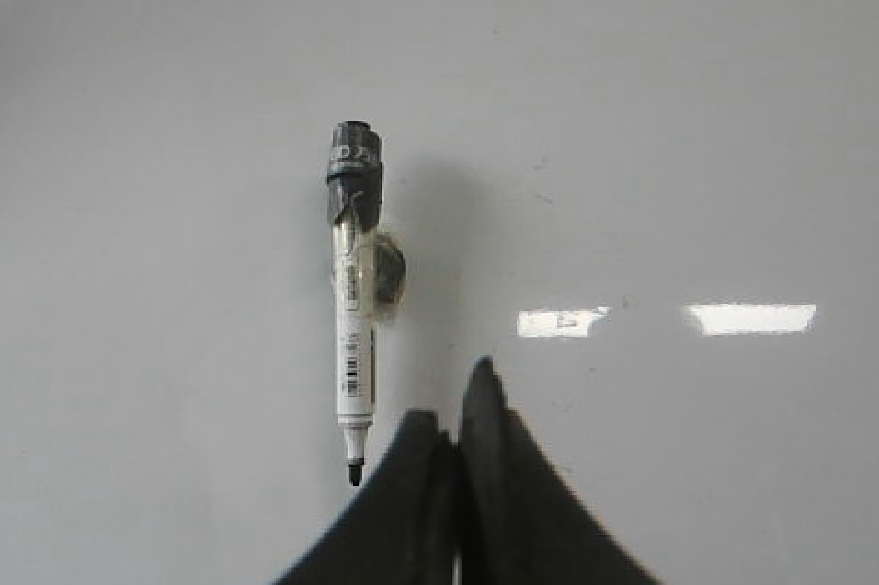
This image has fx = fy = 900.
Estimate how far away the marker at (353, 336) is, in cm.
33.8
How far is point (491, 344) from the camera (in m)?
0.360
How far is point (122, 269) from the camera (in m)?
0.365
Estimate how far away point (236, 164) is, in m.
0.372
